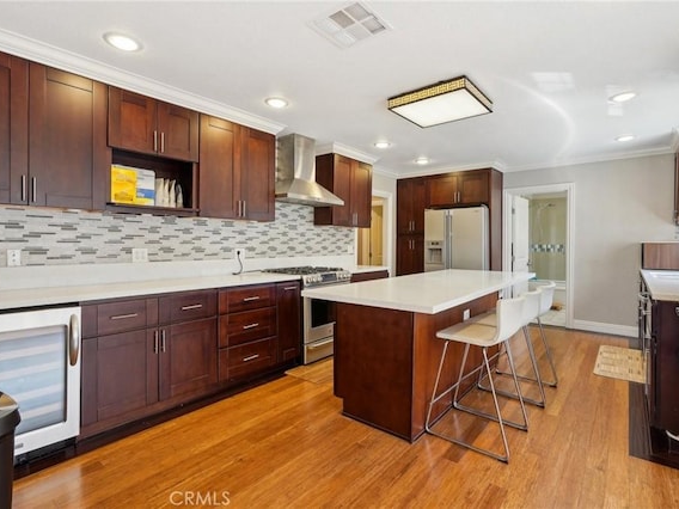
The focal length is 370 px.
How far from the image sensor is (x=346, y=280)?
13.1ft

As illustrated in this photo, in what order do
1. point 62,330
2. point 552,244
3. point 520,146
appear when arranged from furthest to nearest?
point 552,244 > point 520,146 > point 62,330

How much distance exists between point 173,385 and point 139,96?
205cm

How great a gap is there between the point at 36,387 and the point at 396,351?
1.98 m

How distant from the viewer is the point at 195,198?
2.99 metres

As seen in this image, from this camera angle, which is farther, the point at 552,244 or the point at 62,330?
the point at 552,244

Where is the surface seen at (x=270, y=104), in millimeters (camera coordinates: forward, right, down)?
(3076, -575, -1255)

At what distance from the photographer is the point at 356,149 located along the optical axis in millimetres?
4592

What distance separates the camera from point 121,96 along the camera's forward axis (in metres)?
2.52

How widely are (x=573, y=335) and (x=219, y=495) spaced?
4.64 metres

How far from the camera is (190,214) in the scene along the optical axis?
298 cm

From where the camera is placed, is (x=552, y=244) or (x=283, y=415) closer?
(x=283, y=415)

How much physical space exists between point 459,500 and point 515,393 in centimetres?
144

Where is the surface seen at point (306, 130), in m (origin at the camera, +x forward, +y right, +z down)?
(3.85, -0.34, -1.29)

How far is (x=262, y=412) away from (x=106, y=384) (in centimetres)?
98

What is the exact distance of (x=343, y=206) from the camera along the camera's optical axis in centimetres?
455

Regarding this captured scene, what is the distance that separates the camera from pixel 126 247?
2810 millimetres

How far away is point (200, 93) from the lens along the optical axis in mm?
2841

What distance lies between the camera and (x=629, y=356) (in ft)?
12.5

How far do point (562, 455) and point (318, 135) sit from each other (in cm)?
345

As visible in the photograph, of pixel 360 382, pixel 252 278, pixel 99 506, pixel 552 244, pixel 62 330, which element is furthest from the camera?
pixel 552 244

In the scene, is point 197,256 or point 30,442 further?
point 197,256

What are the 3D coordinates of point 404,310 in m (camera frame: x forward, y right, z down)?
(1.99, 0.35, 0.30)
